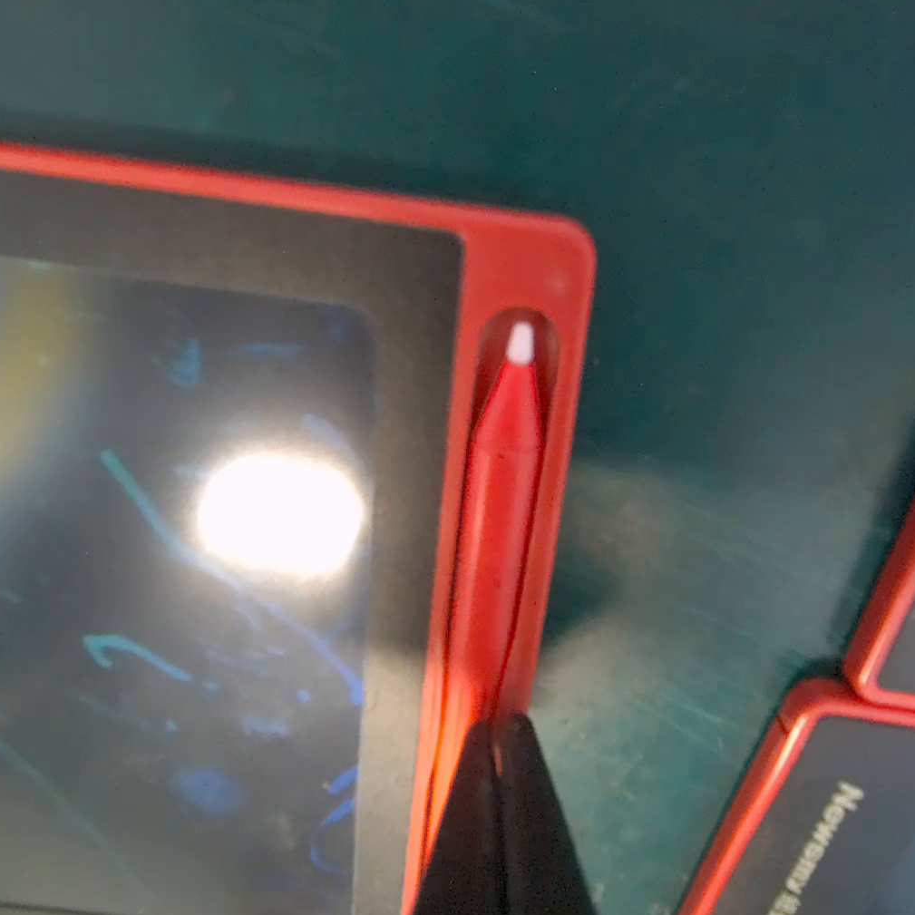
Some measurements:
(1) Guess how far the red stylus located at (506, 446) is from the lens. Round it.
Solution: The red stylus located at (506, 446) sits 8 centimetres from the camera.
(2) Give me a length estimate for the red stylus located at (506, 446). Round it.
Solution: The overall length of the red stylus located at (506, 446) works out to 6 centimetres.
